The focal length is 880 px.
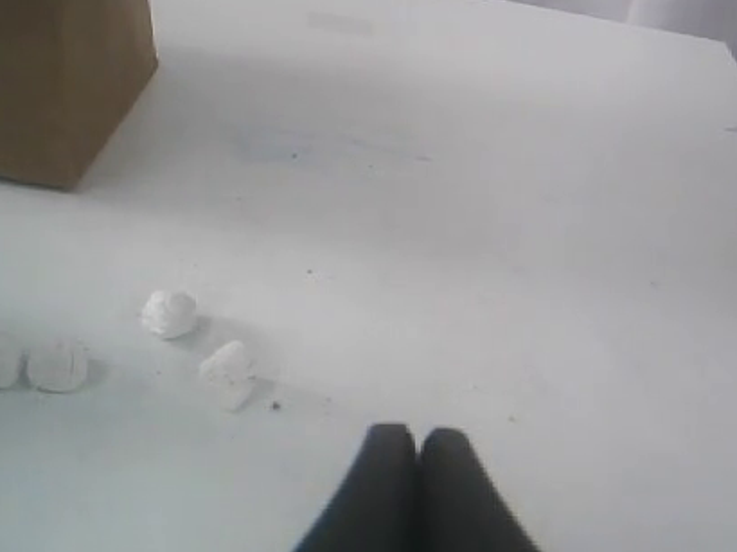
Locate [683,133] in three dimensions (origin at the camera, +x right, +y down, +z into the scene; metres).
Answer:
(0.197, -0.089, 0.544)

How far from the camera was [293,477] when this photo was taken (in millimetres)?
305

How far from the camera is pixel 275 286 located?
1.253 ft

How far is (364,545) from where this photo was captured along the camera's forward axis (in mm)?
85

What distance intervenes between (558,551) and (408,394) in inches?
3.19

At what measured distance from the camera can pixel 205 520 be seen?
0.289 metres

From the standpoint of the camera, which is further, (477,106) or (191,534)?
(477,106)

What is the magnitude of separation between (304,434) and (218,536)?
50 mm

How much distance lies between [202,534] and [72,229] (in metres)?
0.170

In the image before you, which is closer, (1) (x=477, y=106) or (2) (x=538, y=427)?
(2) (x=538, y=427)

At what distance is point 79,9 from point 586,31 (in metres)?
0.410

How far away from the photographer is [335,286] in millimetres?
386

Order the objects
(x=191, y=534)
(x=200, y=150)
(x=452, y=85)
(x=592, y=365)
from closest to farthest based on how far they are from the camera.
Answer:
1. (x=191, y=534)
2. (x=592, y=365)
3. (x=200, y=150)
4. (x=452, y=85)

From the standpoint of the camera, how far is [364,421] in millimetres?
327

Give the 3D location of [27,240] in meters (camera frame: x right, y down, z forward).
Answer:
(-0.144, -0.015, 0.387)

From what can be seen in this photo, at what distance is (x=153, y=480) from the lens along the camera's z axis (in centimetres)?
29.8

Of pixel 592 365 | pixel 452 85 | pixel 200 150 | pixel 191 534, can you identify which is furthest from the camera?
pixel 452 85

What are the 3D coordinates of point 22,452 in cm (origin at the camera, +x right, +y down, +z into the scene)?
(-11.3, 5.8, 30.1)

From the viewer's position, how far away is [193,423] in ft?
1.046

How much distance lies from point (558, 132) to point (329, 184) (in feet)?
0.523

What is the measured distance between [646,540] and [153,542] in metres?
0.161

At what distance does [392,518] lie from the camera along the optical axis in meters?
0.090

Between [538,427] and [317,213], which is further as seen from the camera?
[317,213]
